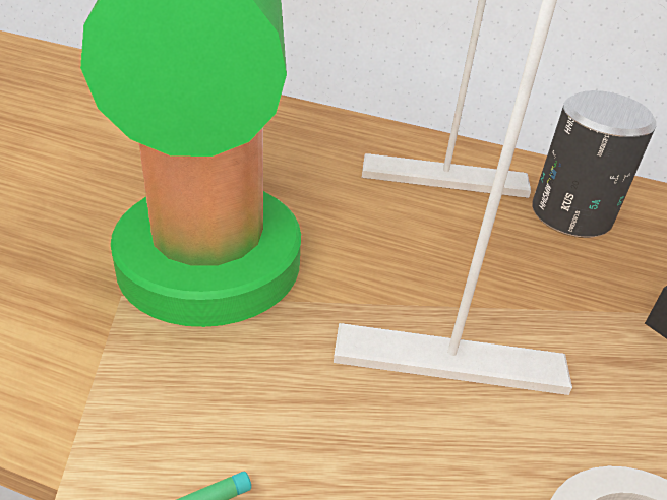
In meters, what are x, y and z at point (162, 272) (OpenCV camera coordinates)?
(-0.120, 0.016, 0.456)

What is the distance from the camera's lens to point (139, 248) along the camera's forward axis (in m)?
0.474

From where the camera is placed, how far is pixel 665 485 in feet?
1.204

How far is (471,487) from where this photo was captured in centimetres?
38.4

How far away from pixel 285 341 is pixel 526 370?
0.546ft

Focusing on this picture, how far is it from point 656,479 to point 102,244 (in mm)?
426

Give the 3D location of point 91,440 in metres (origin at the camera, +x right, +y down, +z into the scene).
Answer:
(-0.146, 0.114, 0.390)

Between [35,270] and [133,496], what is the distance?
0.712 ft

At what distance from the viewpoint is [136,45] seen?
339 mm

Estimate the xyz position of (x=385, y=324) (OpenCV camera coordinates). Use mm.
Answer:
(39, 55, 481)

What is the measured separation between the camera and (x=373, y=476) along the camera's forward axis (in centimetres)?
38.5

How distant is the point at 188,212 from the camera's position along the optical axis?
0.433 metres

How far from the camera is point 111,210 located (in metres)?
0.564

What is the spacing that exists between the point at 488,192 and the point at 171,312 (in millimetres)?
325

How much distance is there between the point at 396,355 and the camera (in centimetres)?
44.3

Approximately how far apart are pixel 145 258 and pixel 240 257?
0.221 feet

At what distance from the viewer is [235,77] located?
355 millimetres
